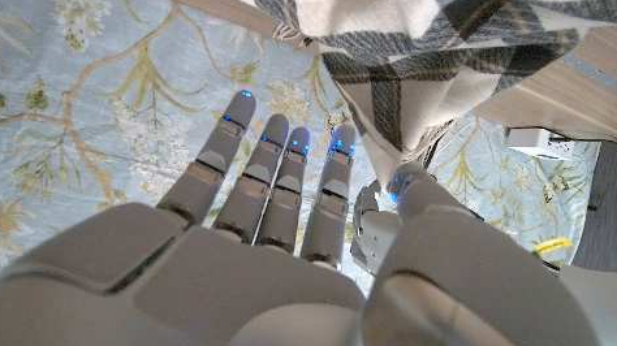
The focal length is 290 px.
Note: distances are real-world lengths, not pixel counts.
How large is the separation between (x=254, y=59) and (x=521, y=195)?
76.6 centimetres

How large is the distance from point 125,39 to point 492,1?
0.473m

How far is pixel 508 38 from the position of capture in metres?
0.228

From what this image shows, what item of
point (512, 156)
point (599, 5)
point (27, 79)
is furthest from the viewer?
point (512, 156)

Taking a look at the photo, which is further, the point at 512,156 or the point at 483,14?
the point at 512,156

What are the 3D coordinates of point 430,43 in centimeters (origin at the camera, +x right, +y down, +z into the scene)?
(8.6, -8.5, 21.1)

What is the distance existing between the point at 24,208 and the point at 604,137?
3.663 ft

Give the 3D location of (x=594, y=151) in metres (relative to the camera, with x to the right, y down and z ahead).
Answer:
(0.797, -0.055, 0.839)

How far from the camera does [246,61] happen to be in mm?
507

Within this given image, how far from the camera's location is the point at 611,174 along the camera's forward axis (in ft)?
5.057

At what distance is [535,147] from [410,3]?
28.13 inches

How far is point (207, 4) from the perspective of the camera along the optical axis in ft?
1.447

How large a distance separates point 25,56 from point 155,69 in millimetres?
163

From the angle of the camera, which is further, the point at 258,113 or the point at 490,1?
the point at 258,113

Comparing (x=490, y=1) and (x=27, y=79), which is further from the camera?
(x=27, y=79)

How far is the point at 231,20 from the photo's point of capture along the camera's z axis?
0.480 metres

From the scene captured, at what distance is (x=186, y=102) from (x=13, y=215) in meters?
0.284

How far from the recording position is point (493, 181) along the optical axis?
0.748m

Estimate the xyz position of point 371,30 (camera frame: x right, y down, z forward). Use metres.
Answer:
(0.047, -0.099, 0.220)

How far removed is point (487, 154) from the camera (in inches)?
28.96

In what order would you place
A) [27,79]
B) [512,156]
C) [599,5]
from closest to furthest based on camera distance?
[599,5]
[27,79]
[512,156]

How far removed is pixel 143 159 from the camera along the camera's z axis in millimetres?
453

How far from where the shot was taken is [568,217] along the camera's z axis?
0.852 meters
